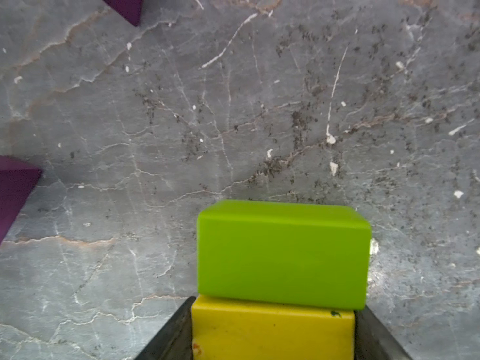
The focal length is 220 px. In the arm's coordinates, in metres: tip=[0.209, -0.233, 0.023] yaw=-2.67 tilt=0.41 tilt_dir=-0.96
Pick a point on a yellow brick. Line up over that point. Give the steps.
Yellow brick: at (273, 342)
Spot straight below the gripper: (272, 311)
Offset right in the image ≈ 0.002 m
Offset up in the image ≈ 0.001 m
Image right, in the arm's axes = (cos(yaw), sin(yaw)) = (cos(-2.67), sin(-2.67)) = (-0.891, -0.454)
Image up, in the arm's axes = (-sin(yaw), cos(yaw)) = (0.454, -0.891)
Move = offset right × image right + offset up × image up = 0.002 × (-0.891, -0.454) + 0.001 × (0.454, -0.891) = (-0.001, -0.002) m
Goal = tip + move = (0.209, -0.233) + (-0.001, -0.002) = (0.208, -0.235) m
Length of the move = √((-0.001)² + (-0.002)²) = 0.002 m
Lined up before the move (within 0.02 m)? 0.002 < 0.02, so yes
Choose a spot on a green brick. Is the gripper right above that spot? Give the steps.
Green brick: at (283, 254)
Spot straight below the gripper: (272, 311)
Offset right in the image ≈ 0.006 m
Offset up in the image ≈ 0.031 m
Image right, in the arm's axes = (cos(yaw), sin(yaw)) = (cos(-2.67), sin(-2.67)) = (-0.891, -0.454)
Image up, in the arm's axes = (-sin(yaw), cos(yaw)) = (0.454, -0.891)
Move = offset right × image right + offset up × image up = 0.006 × (-0.891, -0.454) + 0.031 × (0.454, -0.891) = (0.009, -0.030) m
Goal = tip + move = (0.209, -0.233) + (0.009, -0.030) = (0.218, -0.263) m
Length of the move = √(0.009² + (-0.030)²) = 0.031 m
Lined up (within 0.02 m)? 0.031 ≥ 0.02, so no
